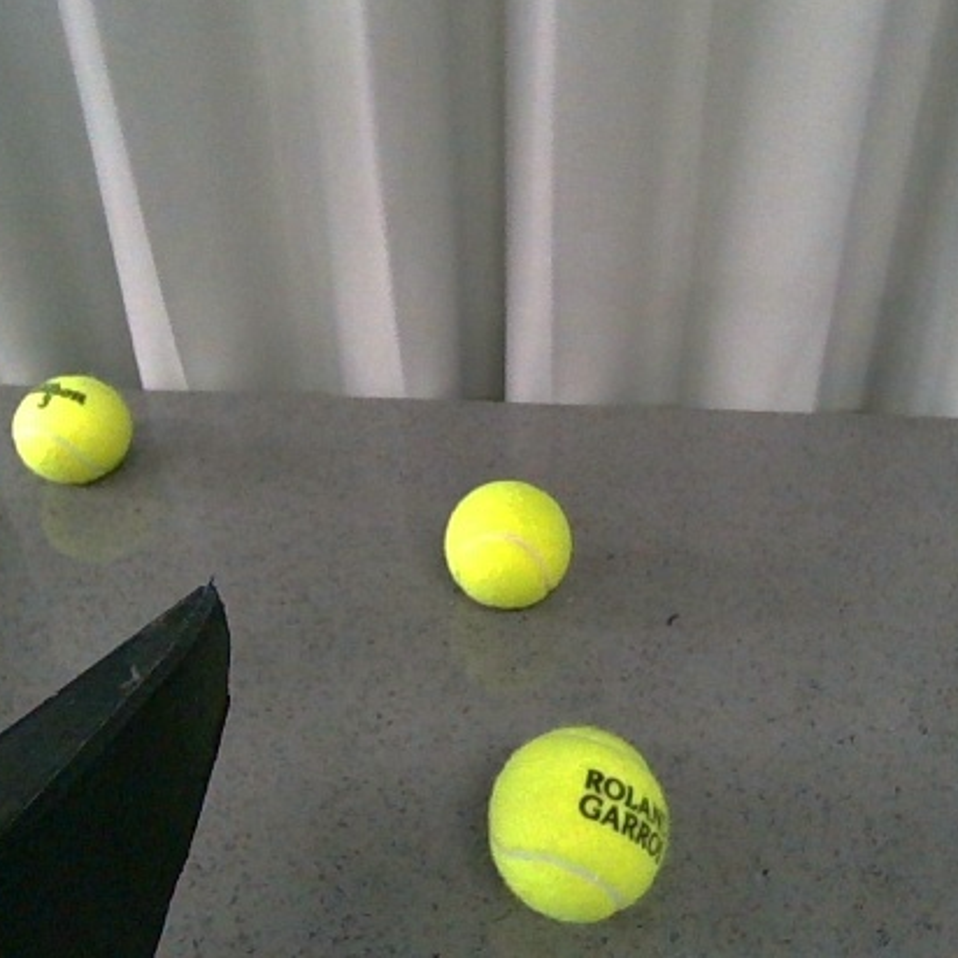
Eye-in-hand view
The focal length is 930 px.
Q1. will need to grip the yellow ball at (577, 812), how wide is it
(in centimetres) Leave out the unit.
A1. 6.5

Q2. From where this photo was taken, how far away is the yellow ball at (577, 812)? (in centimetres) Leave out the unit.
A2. 32.6

